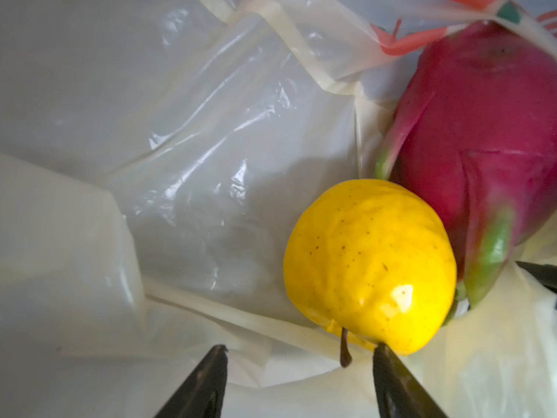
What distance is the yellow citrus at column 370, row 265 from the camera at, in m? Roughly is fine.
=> 0.09
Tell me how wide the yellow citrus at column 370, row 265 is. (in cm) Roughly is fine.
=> 7
